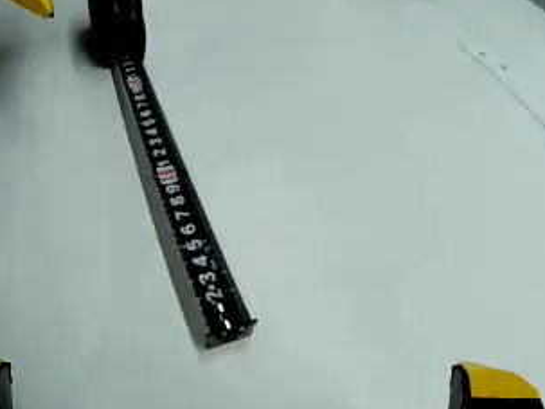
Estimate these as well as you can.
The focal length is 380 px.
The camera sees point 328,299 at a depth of 20.0 cm.
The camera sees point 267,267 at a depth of 20.4 cm.
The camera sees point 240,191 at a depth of 22.9 cm.
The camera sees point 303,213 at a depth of 22.8 cm.
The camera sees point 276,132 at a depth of 26.2 cm.
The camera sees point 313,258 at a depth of 21.2 cm.
